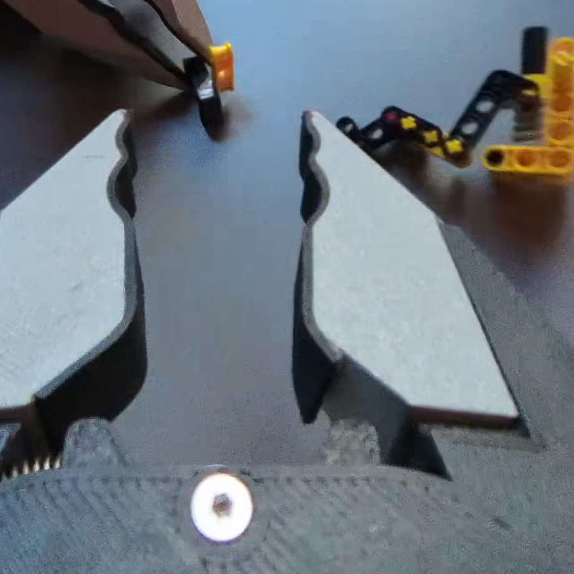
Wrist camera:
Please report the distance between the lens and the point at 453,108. 18.7 cm
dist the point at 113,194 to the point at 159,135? 11.5 cm
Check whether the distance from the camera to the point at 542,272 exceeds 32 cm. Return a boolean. false
